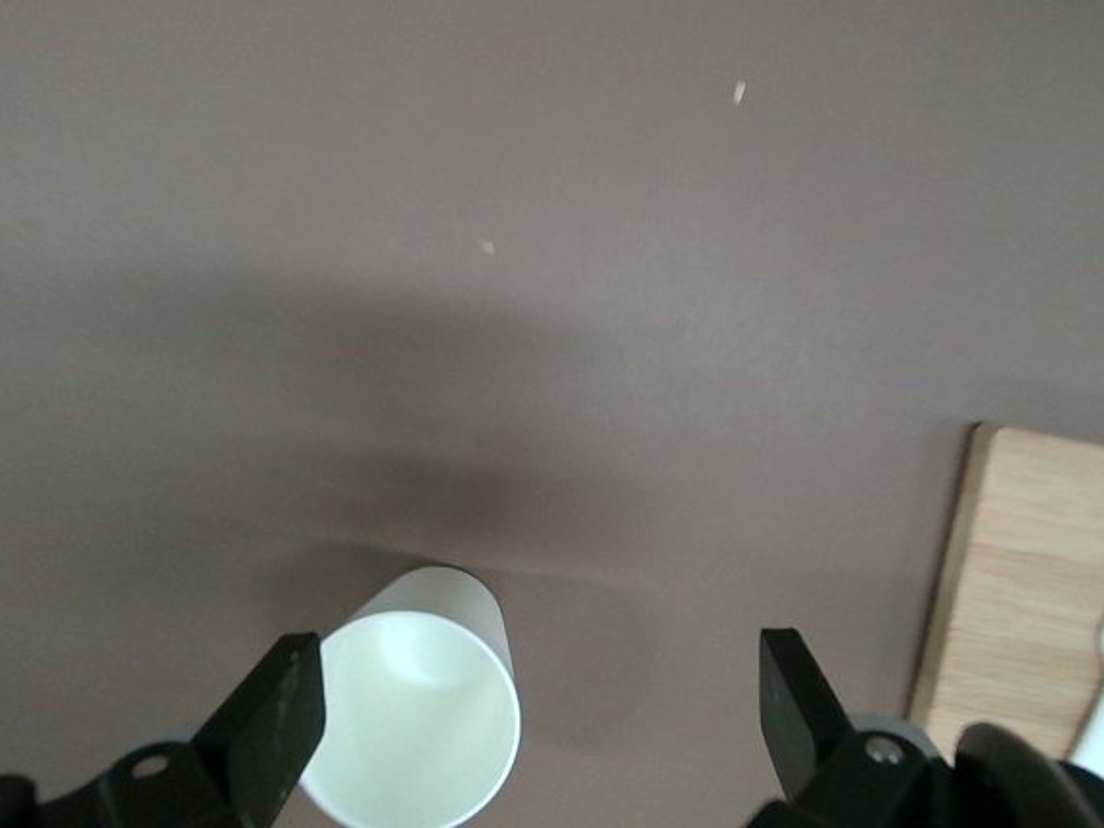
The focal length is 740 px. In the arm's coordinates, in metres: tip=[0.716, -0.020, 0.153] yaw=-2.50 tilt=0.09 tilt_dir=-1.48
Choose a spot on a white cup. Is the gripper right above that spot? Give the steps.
White cup: at (416, 752)
Spot straight below the gripper: (543, 496)
Error right in the picture ≈ -0.049 m
Error up in the picture ≈ -0.086 m
Picture right, in the arm's axes = (cos(yaw), sin(yaw)) = (cos(-2.50), sin(-2.50)) = (-0.801, -0.598)
Picture up, in the arm's axes = (-sin(yaw), cos(yaw)) = (0.598, -0.801)
Move = error right × picture right + error up × picture up = -0.049 × (-0.801, -0.598) + (-0.086) × (0.598, -0.801) = (-0.012, 0.098) m
Target = tip + move = (0.716, -0.020) + (-0.012, 0.098) = (0.704, 0.078) m
Length of the move = √((-0.012)² + 0.098²) = 0.099 m
Lined up (within 0.02 m)? 0.099 ≥ 0.02, so no
